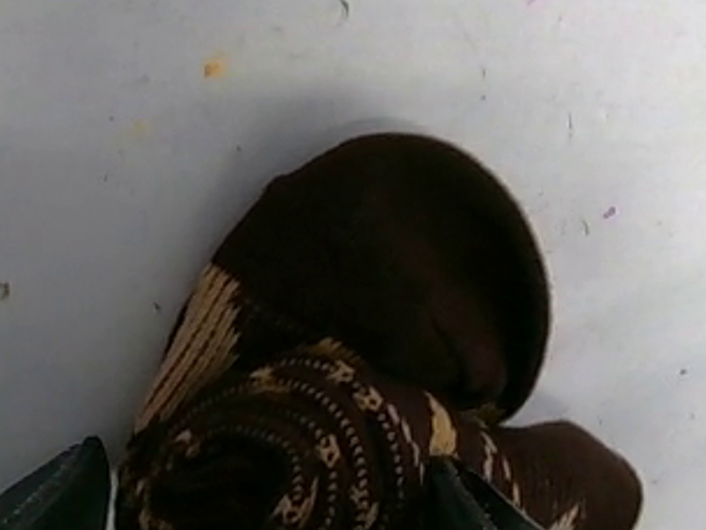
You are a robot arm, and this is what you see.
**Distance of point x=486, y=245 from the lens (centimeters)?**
15.6 cm

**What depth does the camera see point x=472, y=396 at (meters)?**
0.158 m

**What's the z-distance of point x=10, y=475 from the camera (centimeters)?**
13.9 cm

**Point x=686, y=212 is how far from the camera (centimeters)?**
20.7 cm

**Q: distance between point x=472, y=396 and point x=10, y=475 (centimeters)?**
7.8 cm

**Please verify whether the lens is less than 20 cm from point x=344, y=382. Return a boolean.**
true

